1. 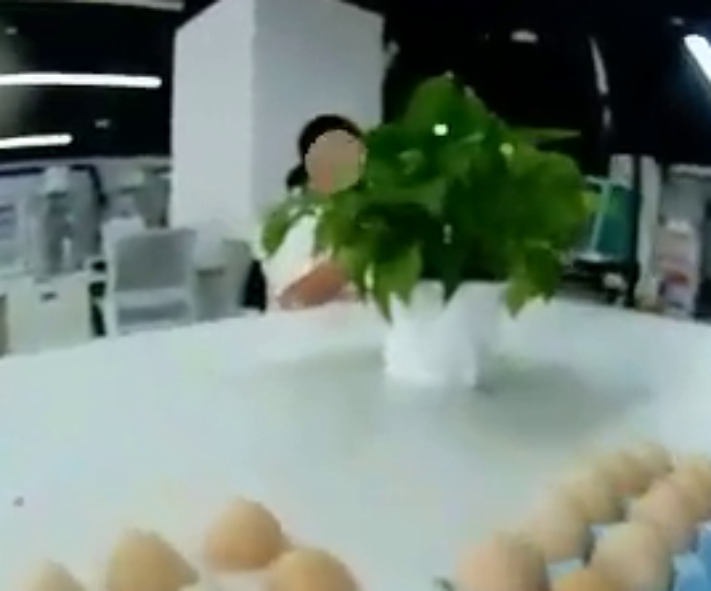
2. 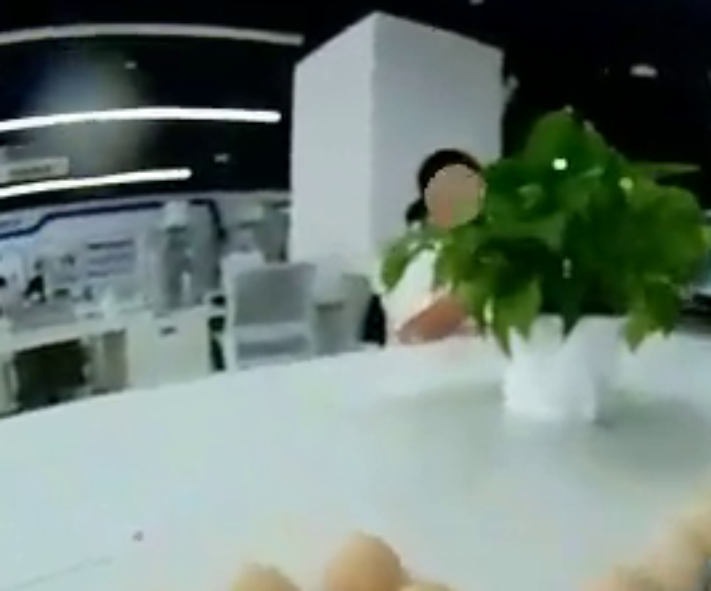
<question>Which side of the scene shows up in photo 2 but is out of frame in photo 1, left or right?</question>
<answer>left</answer>
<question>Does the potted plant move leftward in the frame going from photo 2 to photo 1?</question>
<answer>yes</answer>
